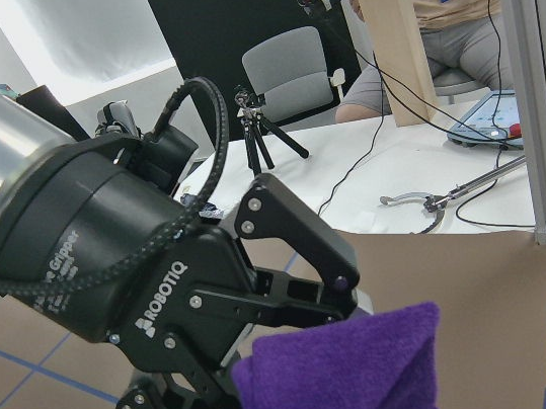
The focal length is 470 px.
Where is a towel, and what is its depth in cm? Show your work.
Pixel: (342, 387)
Opposite edges: (241, 402), (436, 378)
Apparent span = √((436 - 241)² + (402 - 378)²) = 196 px
Real span ≈ 5.9 cm
Distance from the camera = focal length × real span / apparent span = 470 × 5.9 / 196 = 14.1 cm
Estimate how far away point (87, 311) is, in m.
0.193
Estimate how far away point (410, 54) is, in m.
1.189
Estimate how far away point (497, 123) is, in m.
1.063
